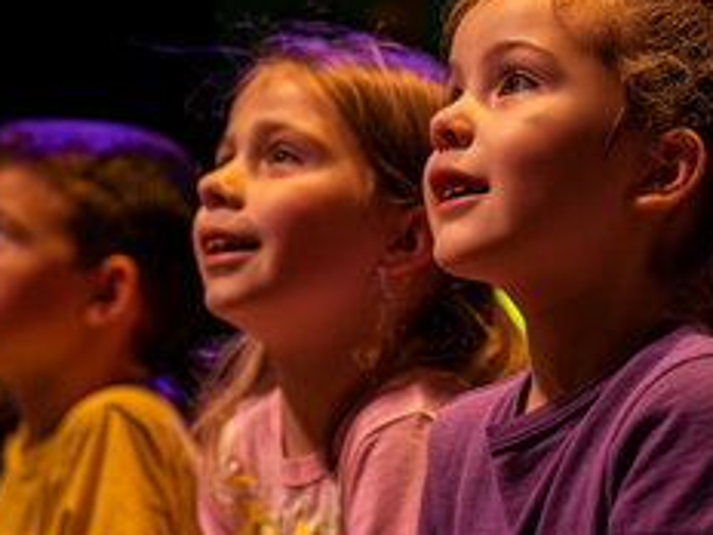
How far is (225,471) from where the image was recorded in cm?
217

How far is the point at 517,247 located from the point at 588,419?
0.17 metres

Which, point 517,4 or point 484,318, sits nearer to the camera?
point 517,4

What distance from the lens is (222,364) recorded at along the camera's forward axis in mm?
2362

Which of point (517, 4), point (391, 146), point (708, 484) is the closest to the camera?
point (708, 484)

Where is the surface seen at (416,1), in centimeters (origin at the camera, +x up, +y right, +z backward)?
(76, 17, -538)

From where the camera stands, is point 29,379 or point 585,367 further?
point 29,379

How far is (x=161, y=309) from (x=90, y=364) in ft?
0.43

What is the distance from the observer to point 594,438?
153 centimetres

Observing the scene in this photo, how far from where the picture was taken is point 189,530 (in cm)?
231

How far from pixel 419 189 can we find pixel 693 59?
1.51ft

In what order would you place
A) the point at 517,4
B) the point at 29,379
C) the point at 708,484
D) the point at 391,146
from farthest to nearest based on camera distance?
the point at 29,379 → the point at 391,146 → the point at 517,4 → the point at 708,484

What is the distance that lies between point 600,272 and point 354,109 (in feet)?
1.76

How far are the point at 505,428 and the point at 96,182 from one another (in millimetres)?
1112

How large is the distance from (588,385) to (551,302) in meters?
0.09

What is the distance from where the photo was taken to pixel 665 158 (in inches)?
65.4

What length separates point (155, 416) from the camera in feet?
7.82

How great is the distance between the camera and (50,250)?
253 centimetres

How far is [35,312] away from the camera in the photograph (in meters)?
2.51

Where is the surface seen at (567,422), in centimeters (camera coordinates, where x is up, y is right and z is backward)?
(-13, 18, -157)

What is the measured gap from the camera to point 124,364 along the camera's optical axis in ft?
8.46

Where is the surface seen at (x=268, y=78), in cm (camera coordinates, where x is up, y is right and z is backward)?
(21, -10, -214)

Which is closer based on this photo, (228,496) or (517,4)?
(517,4)
